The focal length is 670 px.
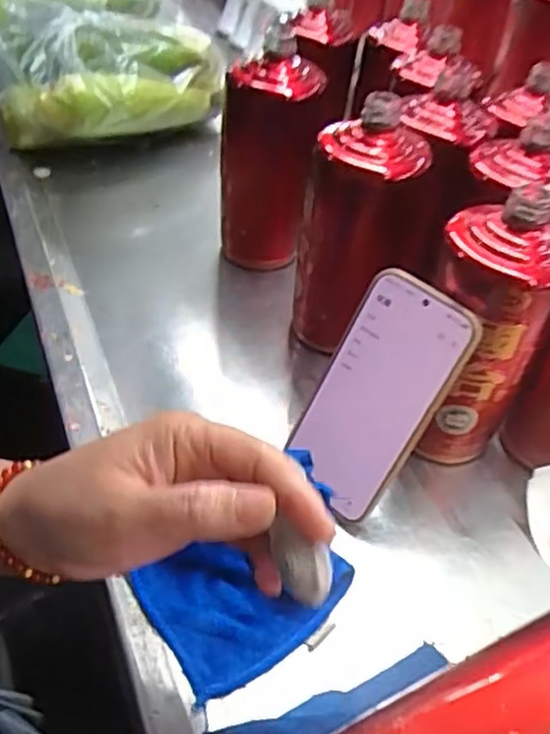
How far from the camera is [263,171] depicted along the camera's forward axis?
609mm

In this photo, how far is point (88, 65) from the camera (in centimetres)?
70.6

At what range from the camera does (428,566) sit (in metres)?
0.456

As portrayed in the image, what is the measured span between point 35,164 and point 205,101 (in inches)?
8.39

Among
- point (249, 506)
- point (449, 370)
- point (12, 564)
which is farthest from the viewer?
point (449, 370)

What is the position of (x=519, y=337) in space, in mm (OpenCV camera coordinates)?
(147, -17, 410)

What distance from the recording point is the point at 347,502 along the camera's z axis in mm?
444

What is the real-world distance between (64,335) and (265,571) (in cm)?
32.8

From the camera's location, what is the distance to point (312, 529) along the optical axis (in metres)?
0.260

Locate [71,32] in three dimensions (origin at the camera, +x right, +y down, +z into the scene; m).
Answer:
(-0.209, -0.340, 0.708)

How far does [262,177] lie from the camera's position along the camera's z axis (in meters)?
0.614

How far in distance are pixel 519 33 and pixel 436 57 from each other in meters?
0.276

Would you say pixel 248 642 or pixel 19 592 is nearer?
pixel 248 642

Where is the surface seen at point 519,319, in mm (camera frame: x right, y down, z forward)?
(142, -27, 397)

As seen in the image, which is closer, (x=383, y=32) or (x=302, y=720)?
(x=302, y=720)

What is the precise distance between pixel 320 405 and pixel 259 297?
199 mm

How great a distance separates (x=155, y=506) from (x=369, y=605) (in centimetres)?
25.8

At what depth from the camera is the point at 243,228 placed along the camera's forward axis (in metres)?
0.636

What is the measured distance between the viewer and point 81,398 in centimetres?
49.9

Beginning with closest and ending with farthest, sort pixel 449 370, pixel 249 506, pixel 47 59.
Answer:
pixel 249 506 < pixel 449 370 < pixel 47 59

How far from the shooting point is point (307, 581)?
0.258 meters

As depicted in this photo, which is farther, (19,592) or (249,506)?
(19,592)
